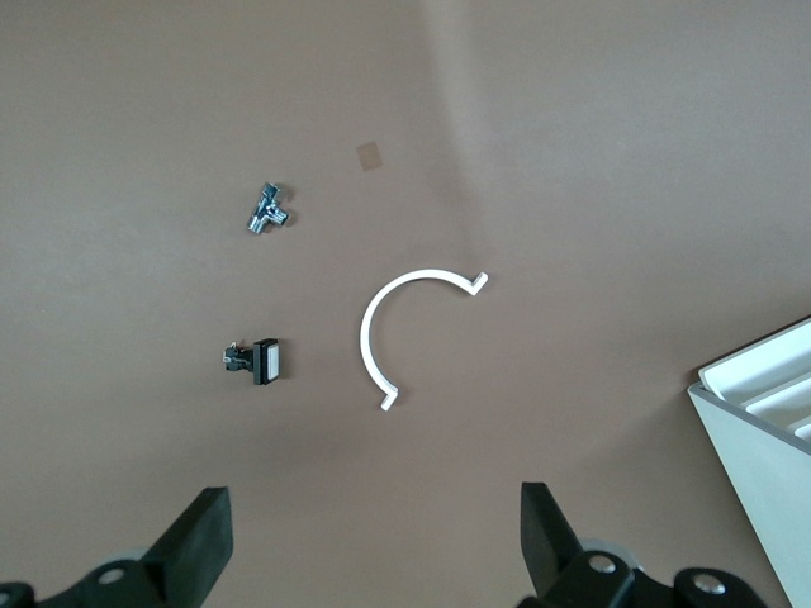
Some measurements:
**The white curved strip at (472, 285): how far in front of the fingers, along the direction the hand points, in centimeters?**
41.3 centimeters

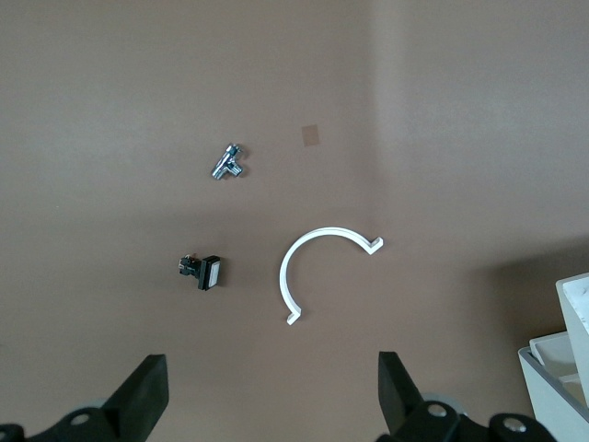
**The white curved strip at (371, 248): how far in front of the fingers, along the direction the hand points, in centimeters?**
38.3 centimeters

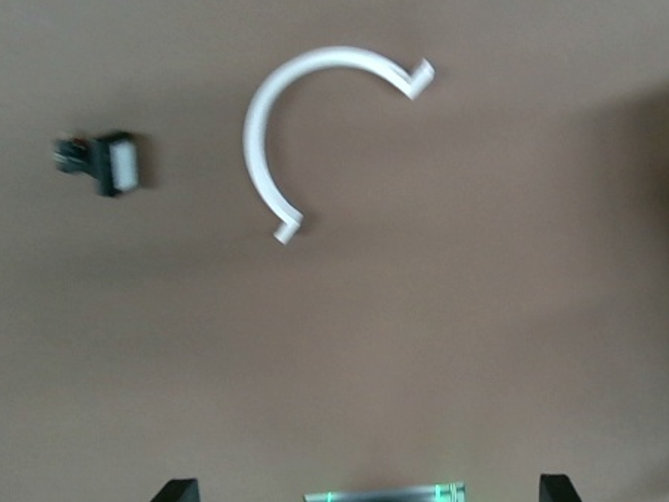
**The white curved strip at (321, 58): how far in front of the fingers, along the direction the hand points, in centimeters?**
31.1 centimeters

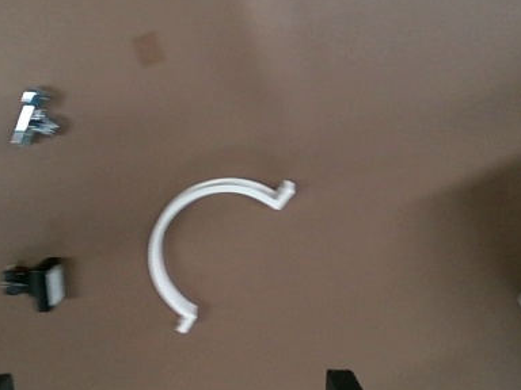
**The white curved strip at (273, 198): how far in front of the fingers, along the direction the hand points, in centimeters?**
36.9 centimeters

